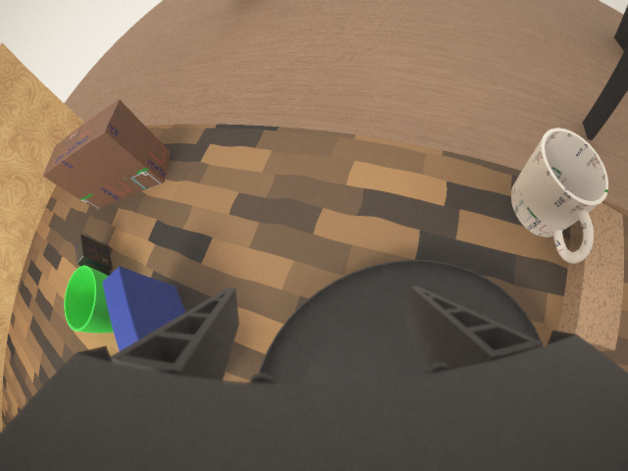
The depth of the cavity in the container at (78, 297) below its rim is 2 in.
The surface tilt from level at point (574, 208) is 89°.
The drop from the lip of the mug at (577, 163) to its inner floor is 3 in.
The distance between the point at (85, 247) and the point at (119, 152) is 5 in.
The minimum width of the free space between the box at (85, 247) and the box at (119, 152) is 3 in.
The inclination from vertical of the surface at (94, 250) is 0°.
